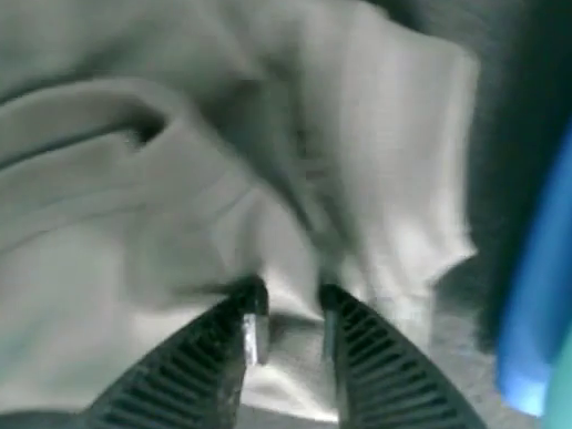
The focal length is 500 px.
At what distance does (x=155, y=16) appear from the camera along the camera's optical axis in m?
0.116

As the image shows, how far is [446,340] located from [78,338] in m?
0.106

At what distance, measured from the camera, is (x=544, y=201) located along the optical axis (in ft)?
0.416

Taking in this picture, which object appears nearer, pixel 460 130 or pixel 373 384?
pixel 373 384

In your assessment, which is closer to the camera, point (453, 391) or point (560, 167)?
point (453, 391)

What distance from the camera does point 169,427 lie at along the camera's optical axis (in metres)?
0.085

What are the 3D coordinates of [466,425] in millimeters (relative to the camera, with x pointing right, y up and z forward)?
(30, -36, 83)

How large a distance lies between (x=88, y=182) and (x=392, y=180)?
0.253ft

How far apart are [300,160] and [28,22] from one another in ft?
0.228

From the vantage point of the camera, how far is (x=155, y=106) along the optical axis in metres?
0.121

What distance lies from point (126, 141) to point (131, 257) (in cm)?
3.1

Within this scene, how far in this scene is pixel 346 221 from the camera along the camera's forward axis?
130 mm

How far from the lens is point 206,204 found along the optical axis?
5.17 inches

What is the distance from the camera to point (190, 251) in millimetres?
135

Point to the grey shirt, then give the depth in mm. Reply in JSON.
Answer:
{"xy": [101, 185], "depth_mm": 130}

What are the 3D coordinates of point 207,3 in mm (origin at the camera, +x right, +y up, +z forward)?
(-17, 47, 115)

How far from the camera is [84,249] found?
0.135 meters

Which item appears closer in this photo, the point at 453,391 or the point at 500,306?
the point at 453,391
